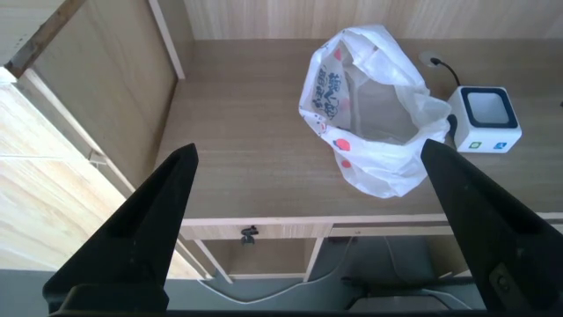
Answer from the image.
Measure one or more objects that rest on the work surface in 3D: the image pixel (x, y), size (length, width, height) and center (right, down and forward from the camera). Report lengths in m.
white plastic bag: [361, 94], [0.269, 0.243, 0.143], [0.159, -0.092, 0.516] m

